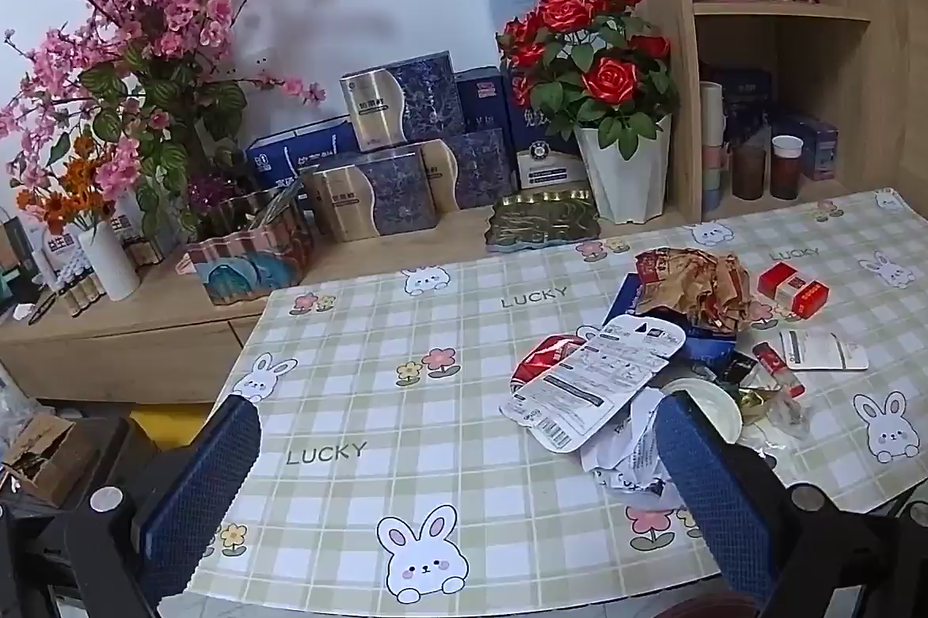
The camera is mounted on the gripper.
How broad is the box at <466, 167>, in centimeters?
16.9

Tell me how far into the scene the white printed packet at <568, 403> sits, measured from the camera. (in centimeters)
39.7

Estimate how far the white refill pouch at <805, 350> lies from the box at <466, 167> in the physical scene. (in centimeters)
71.1

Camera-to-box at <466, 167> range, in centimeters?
97.4

